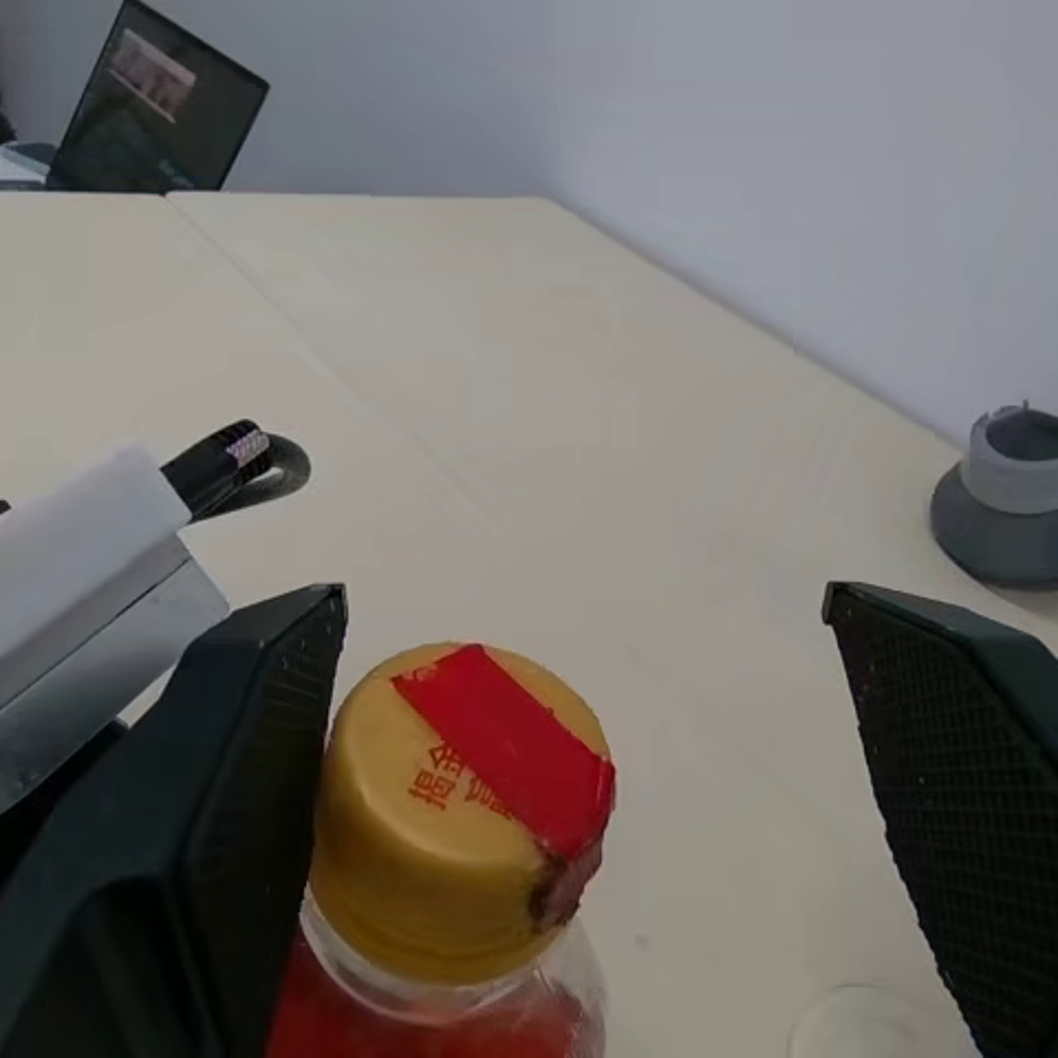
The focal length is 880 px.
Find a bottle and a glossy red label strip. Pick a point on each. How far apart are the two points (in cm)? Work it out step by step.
Bottle: at (439, 942), depth ≈ 8.3 cm
Glossy red label strip: at (547, 776), depth ≈ 8.7 cm
Difference across the image ≈ 1.8 cm
Depth difference = 8.7 − 8.3 = 0.4 cm
Distance = √(difference across the image² + depth difference²) = √(1.8² + 0.4²) = 1.8 cm
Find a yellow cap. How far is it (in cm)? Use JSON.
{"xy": [430, 880], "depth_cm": 7.8}
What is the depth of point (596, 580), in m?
0.40
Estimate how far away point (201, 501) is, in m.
0.13
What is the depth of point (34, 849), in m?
0.06
